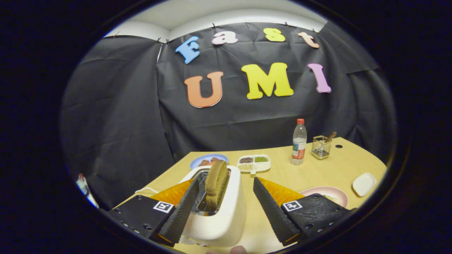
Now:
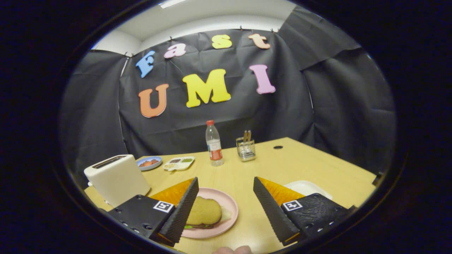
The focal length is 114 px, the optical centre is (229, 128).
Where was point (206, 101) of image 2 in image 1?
[269, 94]
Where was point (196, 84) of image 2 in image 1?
[257, 75]
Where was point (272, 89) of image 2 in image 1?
[329, 89]
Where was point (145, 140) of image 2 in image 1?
[194, 134]
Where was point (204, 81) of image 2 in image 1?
[267, 73]
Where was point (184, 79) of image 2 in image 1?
[243, 68]
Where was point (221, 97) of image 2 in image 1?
[285, 91]
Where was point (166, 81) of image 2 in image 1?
[220, 69]
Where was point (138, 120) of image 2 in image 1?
[185, 110]
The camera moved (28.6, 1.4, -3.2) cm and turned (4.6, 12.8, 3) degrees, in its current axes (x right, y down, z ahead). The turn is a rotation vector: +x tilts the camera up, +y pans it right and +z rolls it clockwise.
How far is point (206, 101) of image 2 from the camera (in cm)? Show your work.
Same point in image 1: (269, 94)
Lens distortion: too large to triangulate
Depth ≈ 85.2 cm
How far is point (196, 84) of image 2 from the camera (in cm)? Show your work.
Same point in image 1: (257, 75)
Lens distortion: too large to triangulate
Depth ≈ 83.1 cm
